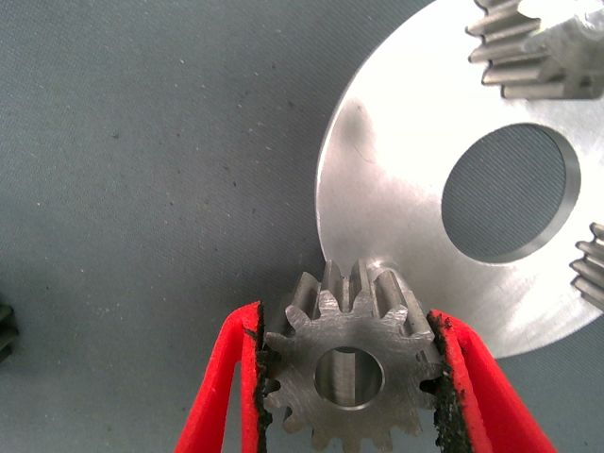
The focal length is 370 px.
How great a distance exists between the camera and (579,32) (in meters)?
0.09

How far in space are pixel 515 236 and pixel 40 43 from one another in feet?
0.57

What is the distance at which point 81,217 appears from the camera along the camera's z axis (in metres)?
0.13

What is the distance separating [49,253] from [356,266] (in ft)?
0.37

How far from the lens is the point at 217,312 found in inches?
5.73

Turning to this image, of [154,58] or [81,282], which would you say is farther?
[81,282]

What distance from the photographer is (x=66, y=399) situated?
0.511ft

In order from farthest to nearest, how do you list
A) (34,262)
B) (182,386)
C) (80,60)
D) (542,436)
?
(182,386) > (34,262) > (80,60) > (542,436)

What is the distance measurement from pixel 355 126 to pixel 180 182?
6.2cm

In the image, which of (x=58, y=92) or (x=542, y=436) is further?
(x=58, y=92)

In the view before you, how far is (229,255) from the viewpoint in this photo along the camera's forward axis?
13.7 cm

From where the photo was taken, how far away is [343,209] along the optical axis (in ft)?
0.42

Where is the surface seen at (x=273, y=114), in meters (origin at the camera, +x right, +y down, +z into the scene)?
(-0.011, -0.038, 0.121)

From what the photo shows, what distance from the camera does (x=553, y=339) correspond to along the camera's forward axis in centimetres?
15.2

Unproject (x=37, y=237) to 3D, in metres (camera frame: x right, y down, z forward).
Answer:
(-0.097, 0.002, 0.131)

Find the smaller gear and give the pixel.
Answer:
(349, 377)

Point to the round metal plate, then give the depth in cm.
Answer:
(396, 189), 12.6 cm

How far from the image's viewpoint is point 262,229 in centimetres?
13.5

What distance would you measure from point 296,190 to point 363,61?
1.85 inches
